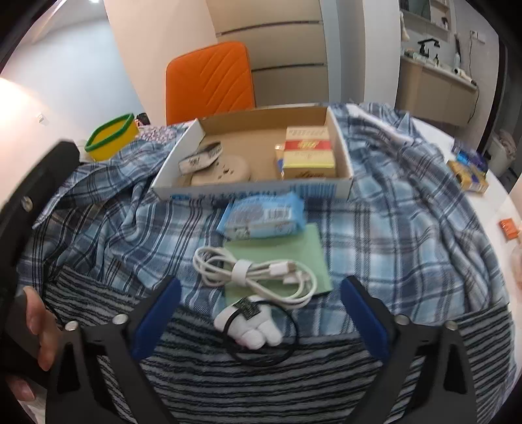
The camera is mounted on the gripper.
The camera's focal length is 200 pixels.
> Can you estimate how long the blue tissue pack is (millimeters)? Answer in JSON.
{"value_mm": 85}
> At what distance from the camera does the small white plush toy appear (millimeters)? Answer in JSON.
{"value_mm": 128}
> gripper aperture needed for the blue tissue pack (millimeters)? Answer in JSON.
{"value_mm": 40}
